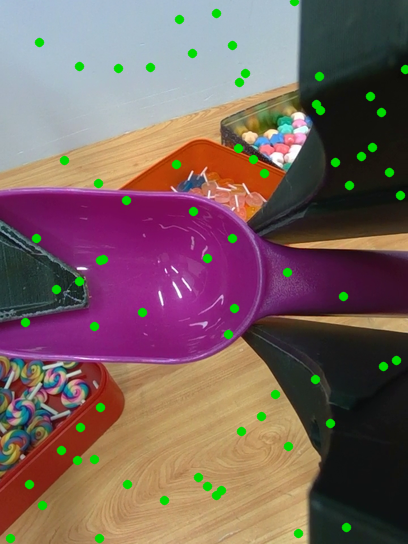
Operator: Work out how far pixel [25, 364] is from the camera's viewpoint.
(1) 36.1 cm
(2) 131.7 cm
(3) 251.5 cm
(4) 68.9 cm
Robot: 1
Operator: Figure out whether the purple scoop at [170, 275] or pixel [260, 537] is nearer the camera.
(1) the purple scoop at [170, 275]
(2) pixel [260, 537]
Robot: 1
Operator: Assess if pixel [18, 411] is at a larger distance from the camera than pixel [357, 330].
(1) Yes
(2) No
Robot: 1
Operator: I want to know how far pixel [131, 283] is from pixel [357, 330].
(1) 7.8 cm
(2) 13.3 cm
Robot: 1
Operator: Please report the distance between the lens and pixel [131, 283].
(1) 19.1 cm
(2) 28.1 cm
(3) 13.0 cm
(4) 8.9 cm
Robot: 3
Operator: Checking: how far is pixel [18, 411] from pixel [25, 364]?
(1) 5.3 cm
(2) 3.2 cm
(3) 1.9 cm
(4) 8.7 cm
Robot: 1
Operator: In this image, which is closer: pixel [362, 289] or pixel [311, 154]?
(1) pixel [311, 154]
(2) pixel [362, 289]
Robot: 1
